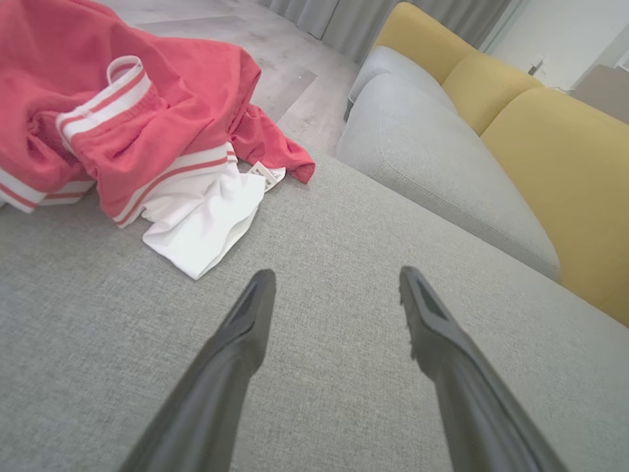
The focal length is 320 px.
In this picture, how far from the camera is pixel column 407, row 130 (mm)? 804
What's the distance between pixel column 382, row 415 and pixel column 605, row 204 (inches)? 35.9
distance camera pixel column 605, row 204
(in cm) 74.7
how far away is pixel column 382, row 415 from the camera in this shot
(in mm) 186
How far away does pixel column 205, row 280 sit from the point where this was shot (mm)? 201
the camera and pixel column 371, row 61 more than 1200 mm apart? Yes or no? Yes.
